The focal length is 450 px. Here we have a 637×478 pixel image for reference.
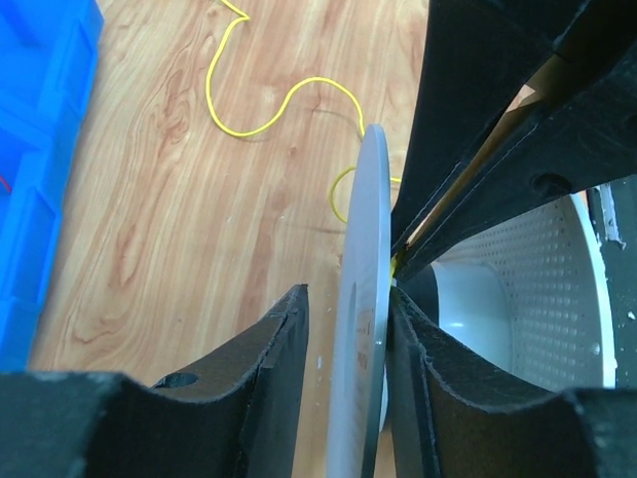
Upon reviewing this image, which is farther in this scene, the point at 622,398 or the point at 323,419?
the point at 323,419

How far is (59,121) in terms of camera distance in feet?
1.036

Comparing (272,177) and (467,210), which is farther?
(272,177)

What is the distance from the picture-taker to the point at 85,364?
0.974ft

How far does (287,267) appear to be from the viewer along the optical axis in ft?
1.094

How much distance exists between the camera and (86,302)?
0.315 m

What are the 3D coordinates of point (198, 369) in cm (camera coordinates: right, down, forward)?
(-2.2, 2.4, 8.3)

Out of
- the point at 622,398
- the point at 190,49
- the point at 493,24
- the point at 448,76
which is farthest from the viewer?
the point at 190,49

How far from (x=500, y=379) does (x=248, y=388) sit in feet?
0.141

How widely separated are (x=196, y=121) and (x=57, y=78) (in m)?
0.103

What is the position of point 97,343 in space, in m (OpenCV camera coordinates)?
(-0.146, 0.070, 0.303)

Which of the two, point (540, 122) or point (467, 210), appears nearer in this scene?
point (540, 122)

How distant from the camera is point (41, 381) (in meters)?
0.036

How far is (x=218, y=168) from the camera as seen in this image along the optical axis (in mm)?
369

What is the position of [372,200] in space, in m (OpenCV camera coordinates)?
(0.017, -0.012, 0.140)

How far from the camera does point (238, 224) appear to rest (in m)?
0.347

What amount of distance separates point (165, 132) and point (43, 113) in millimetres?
90

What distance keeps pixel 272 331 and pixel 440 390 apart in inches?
1.75

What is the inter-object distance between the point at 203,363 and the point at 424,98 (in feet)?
0.240

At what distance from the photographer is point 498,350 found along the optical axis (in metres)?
0.171

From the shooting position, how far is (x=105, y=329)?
1.009 ft

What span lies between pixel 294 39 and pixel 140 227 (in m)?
0.238

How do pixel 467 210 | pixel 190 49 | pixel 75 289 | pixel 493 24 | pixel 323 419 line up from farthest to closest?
pixel 190 49 → pixel 75 289 → pixel 323 419 → pixel 467 210 → pixel 493 24
